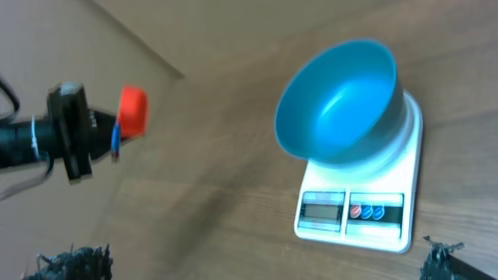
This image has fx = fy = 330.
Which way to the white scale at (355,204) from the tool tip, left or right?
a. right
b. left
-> a.
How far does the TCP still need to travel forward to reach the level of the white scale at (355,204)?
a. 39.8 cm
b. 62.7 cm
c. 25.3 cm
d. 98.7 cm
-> c.
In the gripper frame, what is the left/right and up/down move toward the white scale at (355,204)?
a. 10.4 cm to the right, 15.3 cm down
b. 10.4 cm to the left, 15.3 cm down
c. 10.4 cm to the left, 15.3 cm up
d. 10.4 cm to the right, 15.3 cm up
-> a.
